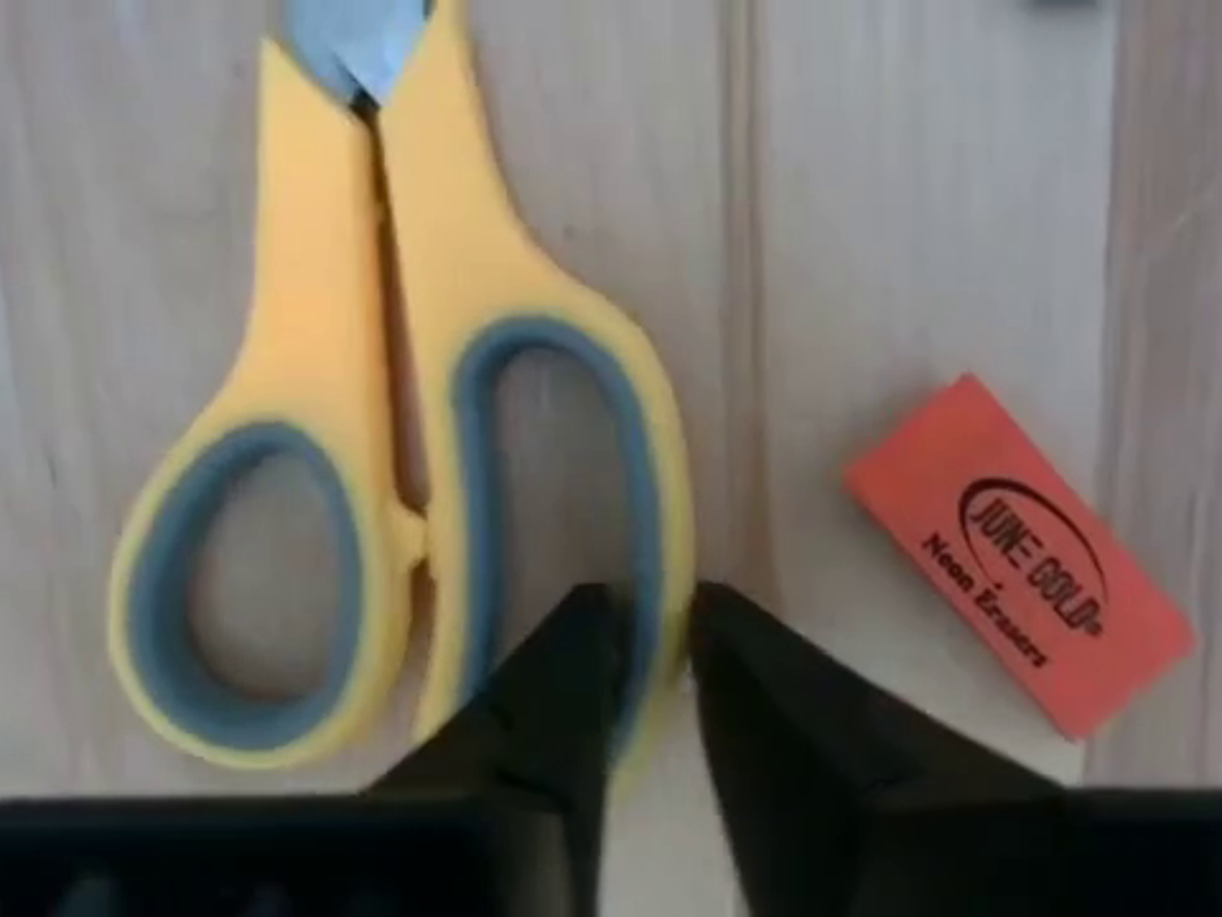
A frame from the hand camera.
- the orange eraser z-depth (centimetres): 9.9
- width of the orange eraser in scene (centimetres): 2.0
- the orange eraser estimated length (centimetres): 4.5
